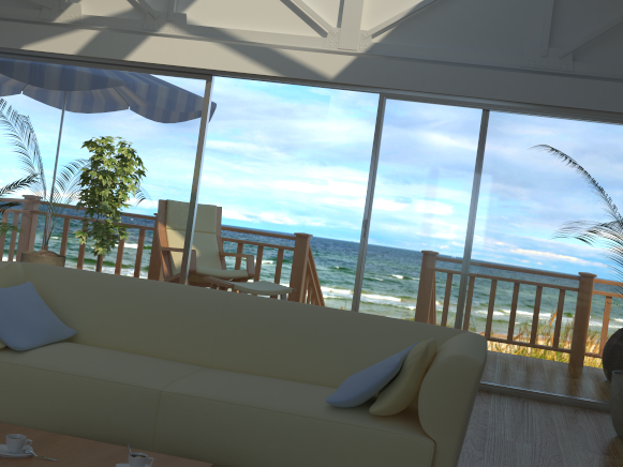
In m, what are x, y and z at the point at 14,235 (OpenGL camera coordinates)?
(-2.30, -0.01, -7.40)

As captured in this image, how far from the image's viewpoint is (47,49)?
7.20m

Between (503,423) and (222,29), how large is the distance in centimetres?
344

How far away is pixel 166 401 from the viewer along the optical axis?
3.77 m

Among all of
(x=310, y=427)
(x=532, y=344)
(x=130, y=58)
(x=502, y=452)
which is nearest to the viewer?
(x=310, y=427)

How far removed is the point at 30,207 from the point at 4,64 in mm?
1141

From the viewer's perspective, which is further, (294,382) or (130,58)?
(130,58)

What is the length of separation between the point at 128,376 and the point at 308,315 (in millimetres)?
931

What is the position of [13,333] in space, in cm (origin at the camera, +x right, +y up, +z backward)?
(-125, -42, -402)

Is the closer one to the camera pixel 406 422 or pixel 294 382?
pixel 406 422

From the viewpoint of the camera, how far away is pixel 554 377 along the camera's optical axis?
256 inches

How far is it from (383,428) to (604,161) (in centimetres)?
352

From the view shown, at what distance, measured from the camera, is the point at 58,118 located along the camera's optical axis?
7.32 metres

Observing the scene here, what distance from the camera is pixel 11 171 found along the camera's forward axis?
7.40 meters

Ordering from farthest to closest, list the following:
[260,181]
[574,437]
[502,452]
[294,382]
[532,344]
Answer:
[260,181] > [532,344] > [574,437] > [502,452] > [294,382]

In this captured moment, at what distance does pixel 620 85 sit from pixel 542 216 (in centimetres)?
103

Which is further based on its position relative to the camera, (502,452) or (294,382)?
(502,452)

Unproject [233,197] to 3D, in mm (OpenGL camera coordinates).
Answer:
(-1105, 511, -13437)

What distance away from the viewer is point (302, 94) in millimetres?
13425

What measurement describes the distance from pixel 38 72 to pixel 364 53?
258cm

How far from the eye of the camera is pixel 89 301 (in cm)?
456

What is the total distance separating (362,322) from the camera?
4.37 metres

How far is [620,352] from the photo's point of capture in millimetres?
6410
